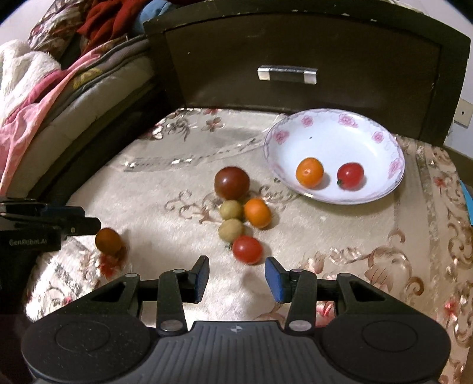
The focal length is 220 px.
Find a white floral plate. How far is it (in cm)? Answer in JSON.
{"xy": [337, 138], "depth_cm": 28.7}
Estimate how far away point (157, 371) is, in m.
0.037
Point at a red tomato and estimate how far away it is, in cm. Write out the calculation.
Location: (247, 248)
Edge pixels: (232, 244), (262, 254)
Span in pixels = sqrt((262 - 232)^2 + (254 - 244)^2) = 32 px
Actual span: about 2.9 cm
Distance = focal length * actual span / span in pixels = 220 * 2.9 / 32 = 19.9 cm
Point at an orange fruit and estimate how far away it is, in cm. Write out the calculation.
Location: (257, 211)
Edge pixels: (248, 200), (266, 226)
Span in pixels = sqrt((266 - 248)^2 + (226 - 200)^2) = 32 px
Actual span: about 3.3 cm
Distance = focal length * actual span / span in pixels = 220 * 3.3 / 32 = 22.7 cm
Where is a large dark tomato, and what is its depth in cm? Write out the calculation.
Location: (232, 180)
Edge pixels: (214, 183), (249, 183)
Span in pixels = 249 - 214 = 35 px
Actual span: about 4.0 cm
Distance = focal length * actual span / span in pixels = 220 * 4.0 / 35 = 25.1 cm
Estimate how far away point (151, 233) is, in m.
0.257
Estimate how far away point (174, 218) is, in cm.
26.5
